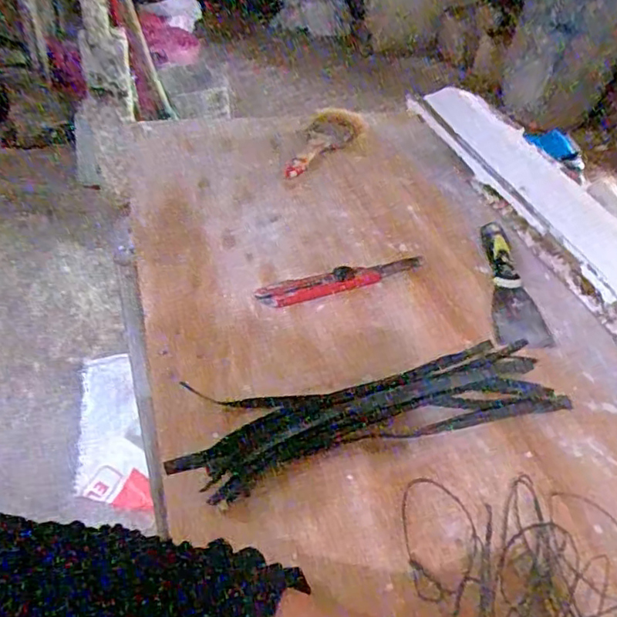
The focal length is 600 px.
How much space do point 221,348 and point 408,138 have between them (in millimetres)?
510

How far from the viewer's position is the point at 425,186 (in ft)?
2.738

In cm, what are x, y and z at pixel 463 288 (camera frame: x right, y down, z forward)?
(17.1, -2.2, 65.6)

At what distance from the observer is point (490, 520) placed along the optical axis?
1.476ft

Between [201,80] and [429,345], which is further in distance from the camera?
[201,80]

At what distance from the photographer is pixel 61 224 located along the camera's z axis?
6.970ft

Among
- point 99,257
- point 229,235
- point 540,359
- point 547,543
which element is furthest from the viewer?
point 99,257

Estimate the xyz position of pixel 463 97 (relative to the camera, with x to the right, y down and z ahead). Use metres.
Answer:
(0.245, -0.334, 0.944)

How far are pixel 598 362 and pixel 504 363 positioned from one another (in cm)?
10.9

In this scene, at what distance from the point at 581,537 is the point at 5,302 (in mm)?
1709

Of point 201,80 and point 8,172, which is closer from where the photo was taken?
point 8,172

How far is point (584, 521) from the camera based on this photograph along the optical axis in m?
0.453

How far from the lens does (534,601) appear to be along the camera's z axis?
15.70 inches

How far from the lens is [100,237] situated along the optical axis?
209.5 centimetres

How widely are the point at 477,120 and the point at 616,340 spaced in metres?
0.469

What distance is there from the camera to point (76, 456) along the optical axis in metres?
1.349

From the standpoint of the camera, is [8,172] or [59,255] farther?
[8,172]

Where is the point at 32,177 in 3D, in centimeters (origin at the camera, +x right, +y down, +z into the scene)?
(-102.1, -48.4, 220.8)

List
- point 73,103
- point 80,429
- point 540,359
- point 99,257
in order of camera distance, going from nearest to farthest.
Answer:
point 540,359, point 80,429, point 99,257, point 73,103

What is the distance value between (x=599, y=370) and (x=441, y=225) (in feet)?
0.874

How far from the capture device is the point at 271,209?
732mm

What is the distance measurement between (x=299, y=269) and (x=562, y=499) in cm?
33.8

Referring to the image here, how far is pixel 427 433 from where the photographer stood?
1.645 ft
